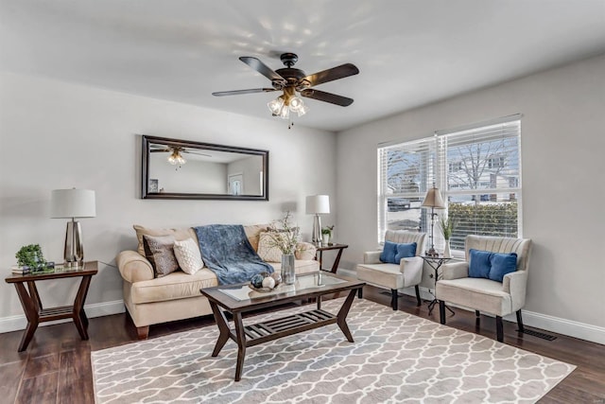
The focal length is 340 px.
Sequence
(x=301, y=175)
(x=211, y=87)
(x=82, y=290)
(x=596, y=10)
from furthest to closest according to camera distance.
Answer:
(x=301, y=175) > (x=211, y=87) > (x=82, y=290) > (x=596, y=10)

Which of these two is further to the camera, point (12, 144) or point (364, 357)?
point (12, 144)

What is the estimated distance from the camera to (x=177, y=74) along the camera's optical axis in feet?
11.1

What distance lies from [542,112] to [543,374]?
95.6 inches

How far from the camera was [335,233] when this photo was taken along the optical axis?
19.3 ft

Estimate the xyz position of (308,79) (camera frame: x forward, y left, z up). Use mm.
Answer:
(2863, -52, 1048)

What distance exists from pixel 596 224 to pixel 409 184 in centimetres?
216

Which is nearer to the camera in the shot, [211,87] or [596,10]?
[596,10]

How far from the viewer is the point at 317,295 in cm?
279

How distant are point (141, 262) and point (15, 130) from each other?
1882mm

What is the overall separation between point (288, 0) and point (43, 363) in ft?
10.6

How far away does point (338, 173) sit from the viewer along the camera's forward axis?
19.4 feet

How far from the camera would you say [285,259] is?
9.93 ft

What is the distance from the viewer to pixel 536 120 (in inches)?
134

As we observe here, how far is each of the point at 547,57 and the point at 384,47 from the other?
153 centimetres

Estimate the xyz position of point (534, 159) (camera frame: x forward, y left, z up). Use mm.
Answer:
(3404, -2353, 431)

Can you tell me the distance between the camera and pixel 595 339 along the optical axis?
9.70ft

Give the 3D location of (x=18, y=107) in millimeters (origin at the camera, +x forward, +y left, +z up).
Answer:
(3398, 2876, 957)

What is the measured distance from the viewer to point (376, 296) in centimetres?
447

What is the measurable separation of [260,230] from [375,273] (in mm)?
1661

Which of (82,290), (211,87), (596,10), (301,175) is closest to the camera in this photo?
(596,10)

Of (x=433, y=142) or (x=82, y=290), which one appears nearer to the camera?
(x=82, y=290)

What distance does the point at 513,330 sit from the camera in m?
3.25
